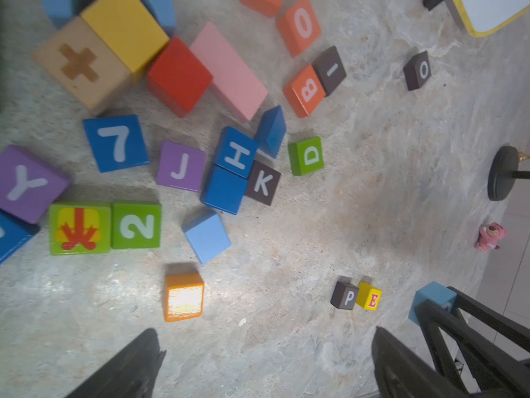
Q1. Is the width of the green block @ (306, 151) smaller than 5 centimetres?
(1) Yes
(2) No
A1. 1

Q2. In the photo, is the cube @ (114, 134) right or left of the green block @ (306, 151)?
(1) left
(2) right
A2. 1

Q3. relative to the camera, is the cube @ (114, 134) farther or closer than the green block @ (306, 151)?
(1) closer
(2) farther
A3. 1

